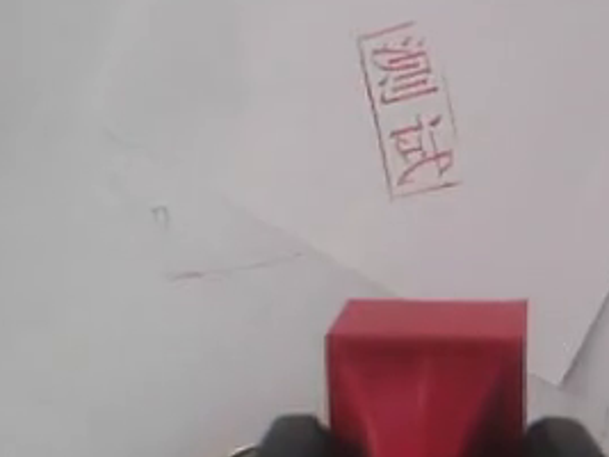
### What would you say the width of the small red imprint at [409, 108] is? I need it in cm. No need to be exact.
2

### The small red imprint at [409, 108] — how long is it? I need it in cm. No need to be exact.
4

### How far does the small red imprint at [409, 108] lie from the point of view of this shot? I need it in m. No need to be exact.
0.27

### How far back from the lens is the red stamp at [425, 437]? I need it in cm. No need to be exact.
11

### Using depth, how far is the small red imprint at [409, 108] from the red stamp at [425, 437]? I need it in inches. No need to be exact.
7

